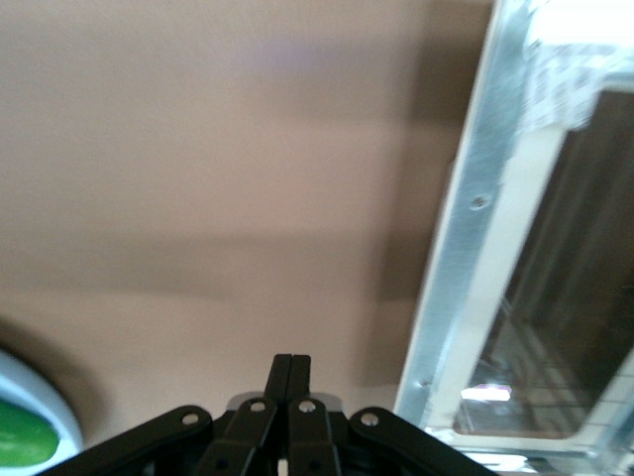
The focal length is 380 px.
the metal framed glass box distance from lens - 27.4 centimeters.
